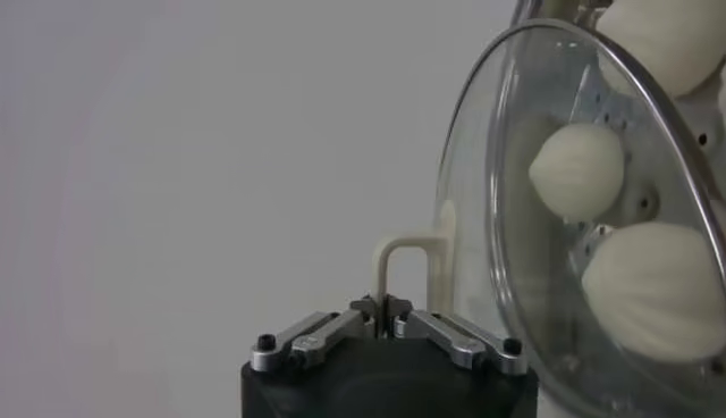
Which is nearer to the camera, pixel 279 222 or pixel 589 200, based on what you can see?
pixel 589 200

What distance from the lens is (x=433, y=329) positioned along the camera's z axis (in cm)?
18.0

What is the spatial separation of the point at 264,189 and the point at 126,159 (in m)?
0.210

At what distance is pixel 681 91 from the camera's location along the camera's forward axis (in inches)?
7.98

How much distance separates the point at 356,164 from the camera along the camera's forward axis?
55.7 cm

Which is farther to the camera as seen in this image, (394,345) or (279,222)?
(279,222)

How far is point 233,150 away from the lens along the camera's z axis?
551 mm

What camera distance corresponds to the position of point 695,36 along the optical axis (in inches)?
7.29

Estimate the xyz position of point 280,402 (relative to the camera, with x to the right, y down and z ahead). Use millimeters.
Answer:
(-29, 66, 128)

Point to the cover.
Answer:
(533, 245)

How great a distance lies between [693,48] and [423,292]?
429mm

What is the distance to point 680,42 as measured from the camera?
18.8 cm

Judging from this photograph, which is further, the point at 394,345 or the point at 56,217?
the point at 56,217

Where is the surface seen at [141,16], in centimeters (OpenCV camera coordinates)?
(-32.3, -27.9, 53.3)

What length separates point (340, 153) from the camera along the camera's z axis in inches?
21.93

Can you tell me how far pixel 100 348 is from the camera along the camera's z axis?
1.883 ft

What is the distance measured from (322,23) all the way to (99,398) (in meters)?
0.667

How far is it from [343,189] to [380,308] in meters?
0.345
